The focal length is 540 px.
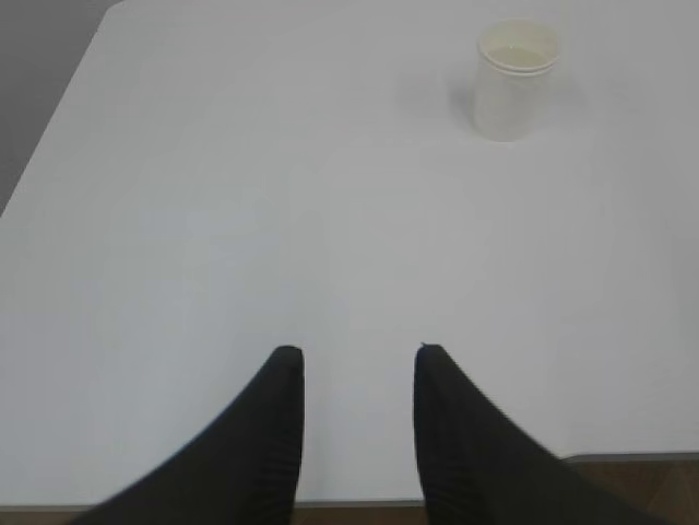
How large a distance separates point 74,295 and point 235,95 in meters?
0.26

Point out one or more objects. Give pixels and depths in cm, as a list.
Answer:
- paper cup (516,80): 44.5 cm

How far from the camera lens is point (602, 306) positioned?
0.39 metres

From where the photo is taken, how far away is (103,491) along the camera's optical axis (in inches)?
12.82

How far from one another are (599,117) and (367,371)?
1.103 ft

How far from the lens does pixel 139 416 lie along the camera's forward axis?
353 mm

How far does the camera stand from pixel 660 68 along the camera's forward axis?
0.55 meters

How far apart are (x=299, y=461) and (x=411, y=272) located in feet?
1.00

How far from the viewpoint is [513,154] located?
0.49 metres

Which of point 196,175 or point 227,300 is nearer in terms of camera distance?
point 227,300

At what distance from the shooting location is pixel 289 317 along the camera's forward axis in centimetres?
39.3

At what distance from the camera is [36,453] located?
0.34 metres

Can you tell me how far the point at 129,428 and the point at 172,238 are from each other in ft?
0.51

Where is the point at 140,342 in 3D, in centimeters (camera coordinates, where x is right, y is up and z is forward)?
(-14.9, -7.0, 38.6)

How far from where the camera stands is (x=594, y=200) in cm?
44.8

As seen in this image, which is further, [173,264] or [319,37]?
[319,37]

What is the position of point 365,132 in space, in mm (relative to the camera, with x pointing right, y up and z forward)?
(15, 107, 512)

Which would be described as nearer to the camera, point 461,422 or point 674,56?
point 461,422
